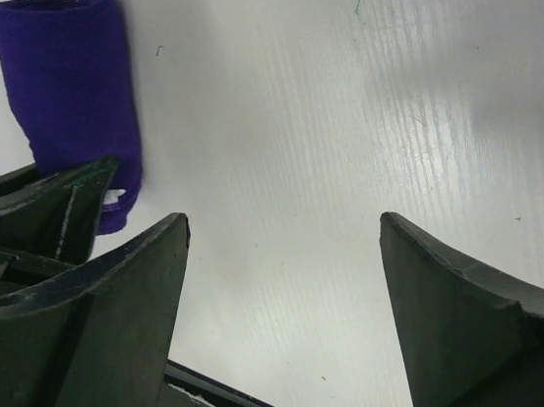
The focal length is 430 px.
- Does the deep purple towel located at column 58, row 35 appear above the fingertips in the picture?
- yes
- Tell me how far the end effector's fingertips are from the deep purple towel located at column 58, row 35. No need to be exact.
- 7 inches
